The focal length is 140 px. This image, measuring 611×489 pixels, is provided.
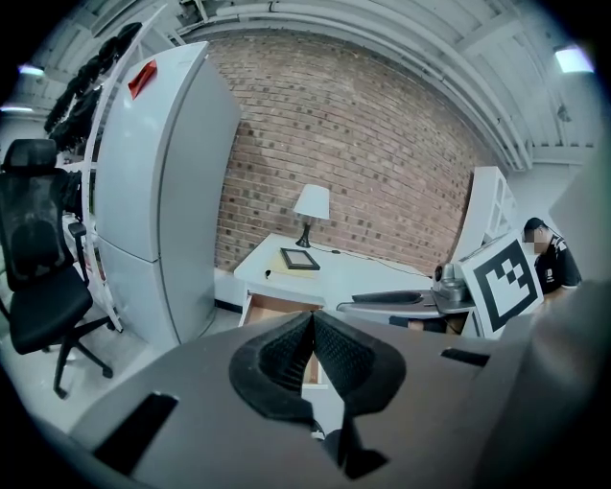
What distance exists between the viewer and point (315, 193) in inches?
30.32

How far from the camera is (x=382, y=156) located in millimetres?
883

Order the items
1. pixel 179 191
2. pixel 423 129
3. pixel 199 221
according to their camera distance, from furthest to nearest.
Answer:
pixel 423 129 > pixel 199 221 > pixel 179 191

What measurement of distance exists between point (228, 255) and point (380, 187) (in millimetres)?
1245

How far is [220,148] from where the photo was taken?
0.652 metres

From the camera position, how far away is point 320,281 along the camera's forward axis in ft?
1.772

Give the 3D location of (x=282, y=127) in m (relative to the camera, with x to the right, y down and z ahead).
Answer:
(-0.157, -0.782, 0.803)

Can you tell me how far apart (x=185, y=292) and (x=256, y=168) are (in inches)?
34.54

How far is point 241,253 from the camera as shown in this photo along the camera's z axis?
1040 mm

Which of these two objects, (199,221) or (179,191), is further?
(199,221)

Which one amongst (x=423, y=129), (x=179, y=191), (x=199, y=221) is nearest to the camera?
(x=179, y=191)

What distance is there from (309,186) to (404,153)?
32.81 inches

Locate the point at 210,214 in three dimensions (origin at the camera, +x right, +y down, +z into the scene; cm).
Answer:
(-57.6, -18.2, 78.3)

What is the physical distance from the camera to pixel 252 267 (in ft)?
1.630

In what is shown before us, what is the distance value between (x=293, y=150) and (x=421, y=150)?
3.410ft

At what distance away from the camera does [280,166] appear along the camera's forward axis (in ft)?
2.898

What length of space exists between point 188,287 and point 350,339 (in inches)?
37.12

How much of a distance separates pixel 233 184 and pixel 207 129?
423 millimetres

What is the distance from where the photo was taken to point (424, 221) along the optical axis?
3.437 ft

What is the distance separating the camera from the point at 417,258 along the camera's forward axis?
3.764 feet

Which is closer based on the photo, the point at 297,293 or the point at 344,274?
the point at 297,293

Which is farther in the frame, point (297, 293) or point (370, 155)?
point (370, 155)

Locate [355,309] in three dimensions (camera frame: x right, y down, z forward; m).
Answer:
(0.051, 0.067, 0.138)
